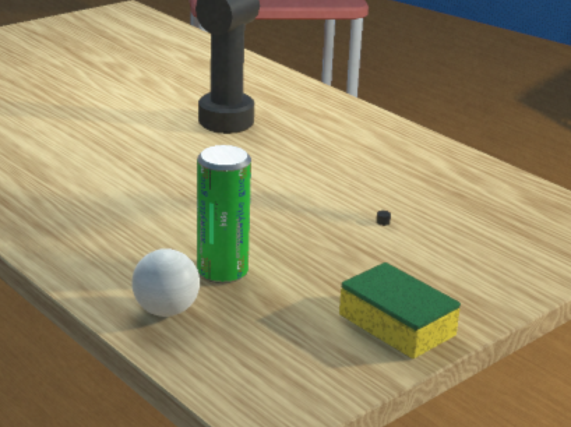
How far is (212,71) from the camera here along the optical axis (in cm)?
143.7

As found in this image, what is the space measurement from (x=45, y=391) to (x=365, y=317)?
3.814 ft

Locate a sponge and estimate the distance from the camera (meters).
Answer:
[399, 309], 1.023 meters

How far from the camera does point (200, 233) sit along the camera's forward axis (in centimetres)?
110.5

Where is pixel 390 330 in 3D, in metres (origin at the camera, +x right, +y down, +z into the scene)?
(0.098, 0.109, 1.026)

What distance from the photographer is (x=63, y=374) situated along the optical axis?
210.7cm

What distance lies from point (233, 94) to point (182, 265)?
45.7 centimetres

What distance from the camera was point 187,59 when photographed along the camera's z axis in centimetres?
169.9

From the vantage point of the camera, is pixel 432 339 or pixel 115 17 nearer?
pixel 432 339

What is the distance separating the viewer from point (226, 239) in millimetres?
1094

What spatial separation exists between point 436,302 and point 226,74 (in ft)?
1.709

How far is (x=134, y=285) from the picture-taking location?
1041 mm

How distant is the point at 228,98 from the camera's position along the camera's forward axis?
1.444 meters

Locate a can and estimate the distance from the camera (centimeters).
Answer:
(224,214), 108.0 centimeters

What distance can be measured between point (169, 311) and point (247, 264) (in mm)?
122

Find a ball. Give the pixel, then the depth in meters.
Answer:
(165, 282), 1.026 meters

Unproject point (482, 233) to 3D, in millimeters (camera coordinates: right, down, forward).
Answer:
(221, 23, 1238)

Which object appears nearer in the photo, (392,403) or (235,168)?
(392,403)

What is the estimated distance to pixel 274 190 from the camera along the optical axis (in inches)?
51.71
